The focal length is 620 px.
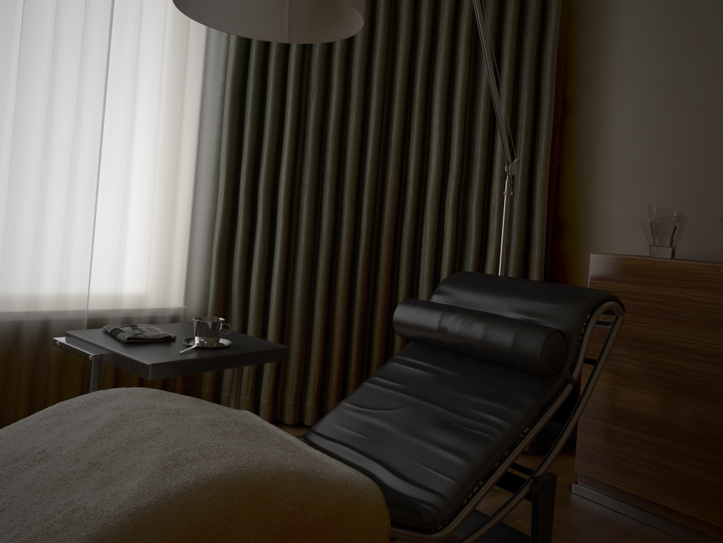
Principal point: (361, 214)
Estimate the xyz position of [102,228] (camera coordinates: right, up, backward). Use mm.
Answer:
(-1106, -54, -2664)

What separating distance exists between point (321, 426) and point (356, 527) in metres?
0.64

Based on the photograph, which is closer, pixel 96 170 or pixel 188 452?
pixel 188 452

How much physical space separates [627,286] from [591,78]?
110cm

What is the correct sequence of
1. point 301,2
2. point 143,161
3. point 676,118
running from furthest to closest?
1. point 143,161
2. point 676,118
3. point 301,2

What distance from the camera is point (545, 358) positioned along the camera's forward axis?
1593mm

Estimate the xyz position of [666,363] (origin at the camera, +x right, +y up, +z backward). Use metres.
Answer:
(1.02, -0.50, -2.09)

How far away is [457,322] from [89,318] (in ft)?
5.46

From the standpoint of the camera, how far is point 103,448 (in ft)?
3.70

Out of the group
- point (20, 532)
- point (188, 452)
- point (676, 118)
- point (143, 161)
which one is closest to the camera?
point (20, 532)

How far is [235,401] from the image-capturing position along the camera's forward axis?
221 cm

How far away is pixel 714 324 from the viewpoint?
78.1 inches

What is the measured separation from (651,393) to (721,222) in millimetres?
622

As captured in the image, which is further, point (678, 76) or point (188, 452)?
point (678, 76)

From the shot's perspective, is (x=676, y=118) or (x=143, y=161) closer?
(x=676, y=118)

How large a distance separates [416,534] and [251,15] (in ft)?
4.34

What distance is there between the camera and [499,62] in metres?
2.83

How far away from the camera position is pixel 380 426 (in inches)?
67.3

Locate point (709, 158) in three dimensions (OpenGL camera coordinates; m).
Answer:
(1.36, 0.22, -2.45)

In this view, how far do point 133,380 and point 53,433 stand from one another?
62.6 inches

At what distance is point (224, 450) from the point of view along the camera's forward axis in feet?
3.64

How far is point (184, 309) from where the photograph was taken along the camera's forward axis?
2.87m

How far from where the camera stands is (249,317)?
9.34ft
